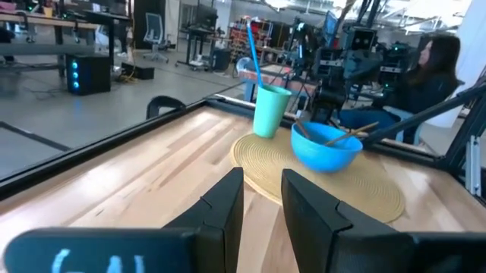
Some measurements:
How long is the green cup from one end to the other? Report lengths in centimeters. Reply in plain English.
That's around 14.0 centimetres.
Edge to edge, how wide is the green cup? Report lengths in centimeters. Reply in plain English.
Something like 6.9 centimetres.
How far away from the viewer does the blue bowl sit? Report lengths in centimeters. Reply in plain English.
The blue bowl sits about 48.7 centimetres away.
